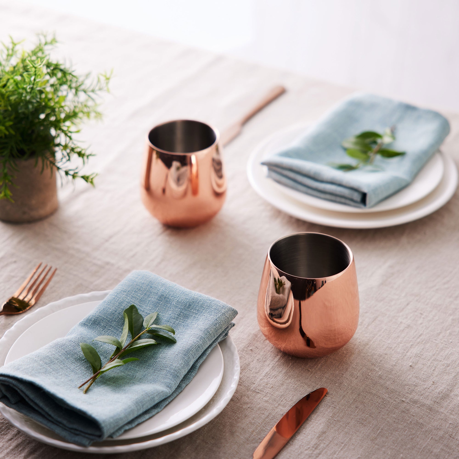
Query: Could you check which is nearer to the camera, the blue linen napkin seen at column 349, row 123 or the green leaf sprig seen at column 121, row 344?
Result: green leaf sprig
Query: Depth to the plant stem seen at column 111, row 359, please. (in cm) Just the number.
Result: 66.6
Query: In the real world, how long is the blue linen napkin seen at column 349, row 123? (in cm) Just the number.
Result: 23.7
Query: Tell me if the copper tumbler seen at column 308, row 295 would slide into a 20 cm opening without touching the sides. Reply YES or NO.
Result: YES
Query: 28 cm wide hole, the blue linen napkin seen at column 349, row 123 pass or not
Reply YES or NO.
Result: YES
